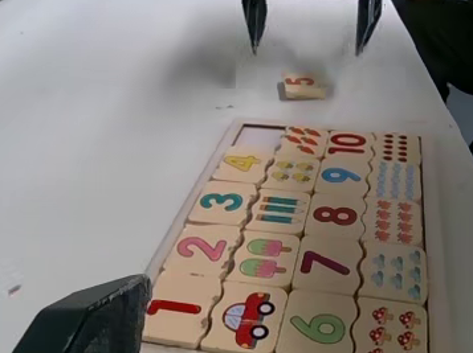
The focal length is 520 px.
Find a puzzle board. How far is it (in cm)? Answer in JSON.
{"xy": [297, 263], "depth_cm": 23.0}
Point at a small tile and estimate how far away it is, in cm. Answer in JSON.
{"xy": [182, 302], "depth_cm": 21.2}
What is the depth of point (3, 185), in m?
0.290
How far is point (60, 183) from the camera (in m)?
0.293
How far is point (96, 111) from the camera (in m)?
0.365
